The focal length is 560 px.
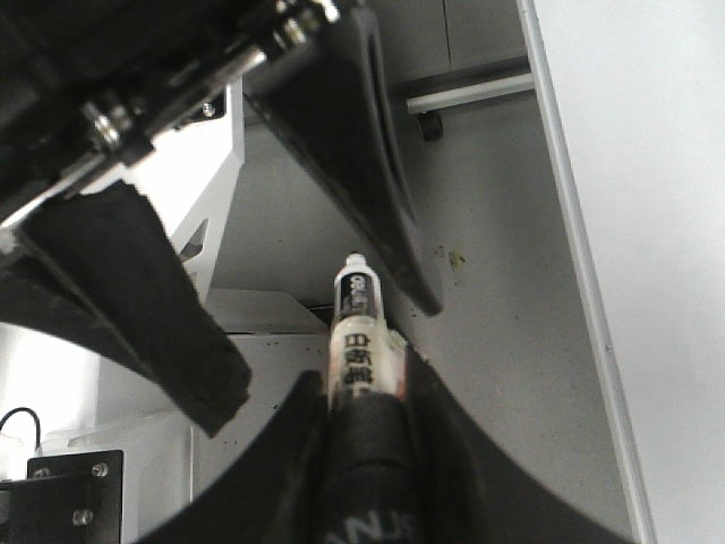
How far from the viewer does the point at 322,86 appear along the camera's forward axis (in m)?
0.12

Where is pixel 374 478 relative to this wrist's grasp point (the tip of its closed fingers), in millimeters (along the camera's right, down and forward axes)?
(-1, -3, -43)

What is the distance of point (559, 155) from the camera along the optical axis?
0.43m

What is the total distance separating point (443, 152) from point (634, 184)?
0.86m

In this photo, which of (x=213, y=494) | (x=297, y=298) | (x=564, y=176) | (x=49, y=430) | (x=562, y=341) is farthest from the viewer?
(x=297, y=298)

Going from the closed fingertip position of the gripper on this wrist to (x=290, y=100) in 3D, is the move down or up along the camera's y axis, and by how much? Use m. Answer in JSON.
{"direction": "up", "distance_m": 0.066}

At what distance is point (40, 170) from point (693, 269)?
0.33 meters

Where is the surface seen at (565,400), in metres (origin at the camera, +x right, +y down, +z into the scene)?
(0.366, 0.251, 0.995)

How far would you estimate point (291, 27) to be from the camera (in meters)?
0.11

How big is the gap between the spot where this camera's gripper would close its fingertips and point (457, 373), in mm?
978

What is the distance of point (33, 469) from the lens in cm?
33.8

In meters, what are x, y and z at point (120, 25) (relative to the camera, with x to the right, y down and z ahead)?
(-0.040, -0.039, 0.094)

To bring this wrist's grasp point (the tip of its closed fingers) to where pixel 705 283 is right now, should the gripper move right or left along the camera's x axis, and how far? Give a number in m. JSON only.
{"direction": "right", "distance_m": 0.192}

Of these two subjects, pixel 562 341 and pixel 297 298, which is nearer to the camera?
pixel 562 341

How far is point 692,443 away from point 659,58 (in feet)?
0.76

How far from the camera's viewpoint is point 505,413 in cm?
101.3

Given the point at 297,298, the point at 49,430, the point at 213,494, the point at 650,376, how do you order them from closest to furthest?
the point at 213,494
the point at 650,376
the point at 49,430
the point at 297,298

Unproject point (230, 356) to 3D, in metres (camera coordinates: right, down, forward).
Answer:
(-0.036, 0.027, 0.156)

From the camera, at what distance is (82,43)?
0.09 metres

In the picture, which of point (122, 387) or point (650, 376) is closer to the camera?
point (650, 376)

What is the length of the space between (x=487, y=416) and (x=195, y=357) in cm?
95.1

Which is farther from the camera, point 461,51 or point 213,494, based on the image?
point 461,51

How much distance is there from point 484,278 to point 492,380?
199mm

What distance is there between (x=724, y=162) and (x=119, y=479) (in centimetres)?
39.2

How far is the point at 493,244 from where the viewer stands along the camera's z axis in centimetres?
112.5

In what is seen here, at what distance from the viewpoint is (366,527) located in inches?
2.63

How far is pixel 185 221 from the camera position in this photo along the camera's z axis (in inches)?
17.04
